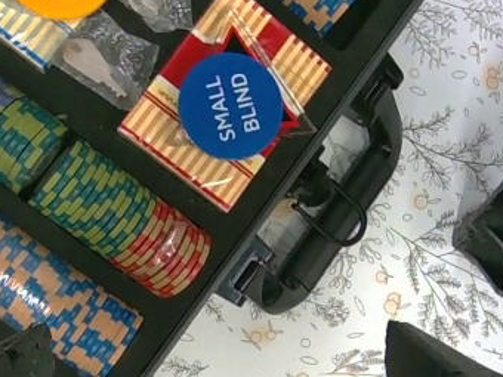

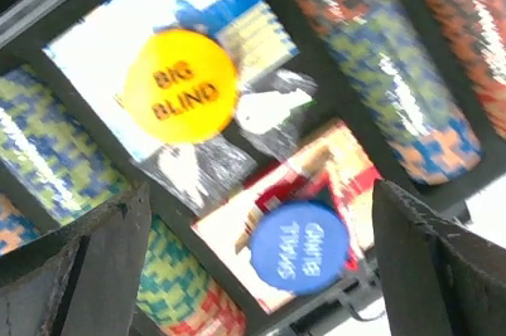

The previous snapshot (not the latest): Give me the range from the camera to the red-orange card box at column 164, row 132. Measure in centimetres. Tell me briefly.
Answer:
Somewhere near 27.2 cm.
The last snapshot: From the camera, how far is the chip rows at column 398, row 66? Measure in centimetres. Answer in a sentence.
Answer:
It's roughly 22.3 cm from the lens.
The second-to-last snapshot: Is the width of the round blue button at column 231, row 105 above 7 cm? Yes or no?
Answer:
No.
